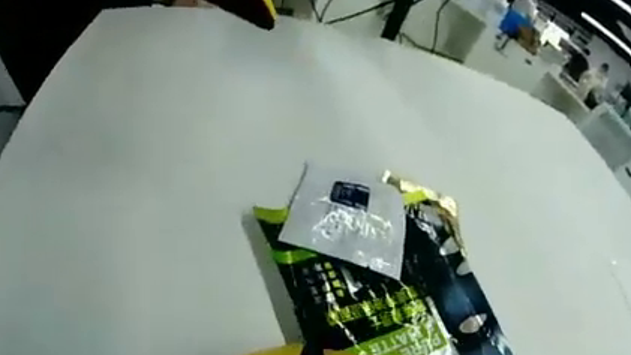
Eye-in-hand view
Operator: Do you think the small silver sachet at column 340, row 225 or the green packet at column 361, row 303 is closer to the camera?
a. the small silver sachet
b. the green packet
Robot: b. the green packet
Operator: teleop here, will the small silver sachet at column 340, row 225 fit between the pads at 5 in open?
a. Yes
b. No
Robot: a. Yes
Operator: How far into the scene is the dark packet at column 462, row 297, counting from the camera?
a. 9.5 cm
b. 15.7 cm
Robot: b. 15.7 cm
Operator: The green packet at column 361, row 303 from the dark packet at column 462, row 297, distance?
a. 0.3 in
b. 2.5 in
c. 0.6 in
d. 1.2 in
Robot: b. 2.5 in
